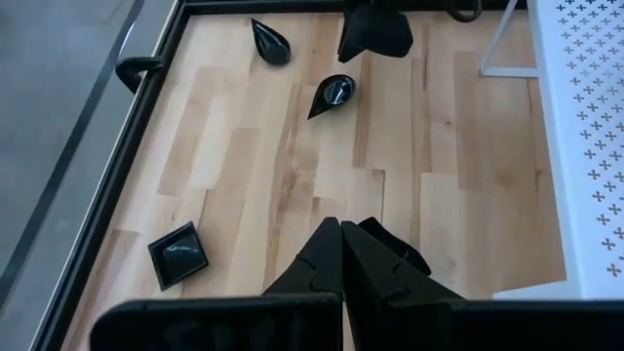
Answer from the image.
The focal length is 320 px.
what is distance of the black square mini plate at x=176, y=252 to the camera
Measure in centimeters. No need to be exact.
38 centimetres

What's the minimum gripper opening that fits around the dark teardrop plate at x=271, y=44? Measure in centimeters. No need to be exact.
5 centimetres

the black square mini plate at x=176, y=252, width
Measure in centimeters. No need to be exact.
6 centimetres

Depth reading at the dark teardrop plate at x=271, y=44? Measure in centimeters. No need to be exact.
49 centimetres

